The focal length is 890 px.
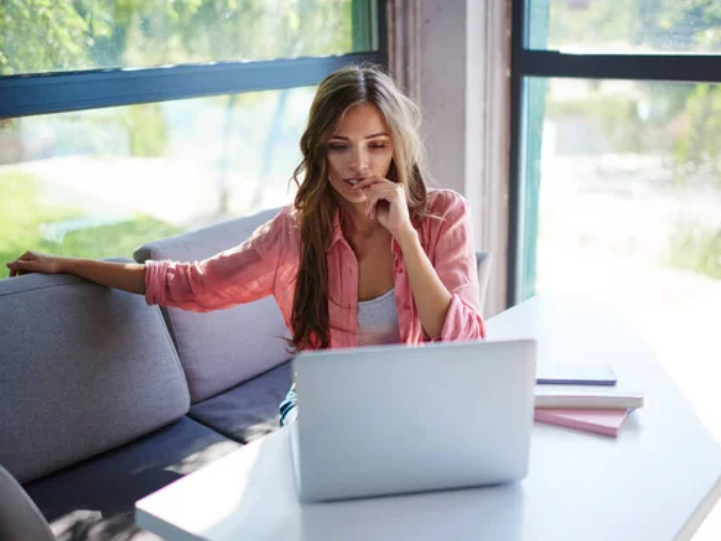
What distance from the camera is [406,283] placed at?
1.97 meters

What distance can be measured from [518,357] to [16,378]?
3.95 ft

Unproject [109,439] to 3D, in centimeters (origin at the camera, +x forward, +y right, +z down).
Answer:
(210, -59, 40)

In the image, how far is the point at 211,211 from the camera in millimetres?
2939

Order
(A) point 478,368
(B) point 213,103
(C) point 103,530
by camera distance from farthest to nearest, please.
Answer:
1. (B) point 213,103
2. (C) point 103,530
3. (A) point 478,368

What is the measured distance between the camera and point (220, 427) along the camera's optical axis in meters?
2.26

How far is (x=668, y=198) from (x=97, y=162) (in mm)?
1849

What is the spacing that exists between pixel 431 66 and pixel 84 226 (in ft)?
4.57

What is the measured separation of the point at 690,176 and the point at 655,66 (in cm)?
38

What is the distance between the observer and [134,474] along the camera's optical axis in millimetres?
2020

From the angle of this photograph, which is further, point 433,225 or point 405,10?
point 405,10

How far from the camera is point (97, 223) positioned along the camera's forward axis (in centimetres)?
260

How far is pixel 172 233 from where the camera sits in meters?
2.82

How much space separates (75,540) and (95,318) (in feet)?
1.78

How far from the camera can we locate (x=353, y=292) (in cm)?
202

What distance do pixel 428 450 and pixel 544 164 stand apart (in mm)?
2217

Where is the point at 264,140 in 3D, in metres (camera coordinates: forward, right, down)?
(3.05, -0.33, -0.44)

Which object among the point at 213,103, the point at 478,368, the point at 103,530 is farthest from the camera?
the point at 213,103

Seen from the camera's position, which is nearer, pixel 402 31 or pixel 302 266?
pixel 302 266

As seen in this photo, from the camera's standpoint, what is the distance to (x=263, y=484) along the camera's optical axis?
1.37 m

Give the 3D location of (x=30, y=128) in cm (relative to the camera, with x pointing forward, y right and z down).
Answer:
(236, -87, -37)

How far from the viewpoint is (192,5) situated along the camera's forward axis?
8.86ft

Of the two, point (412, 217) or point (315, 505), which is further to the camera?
point (412, 217)
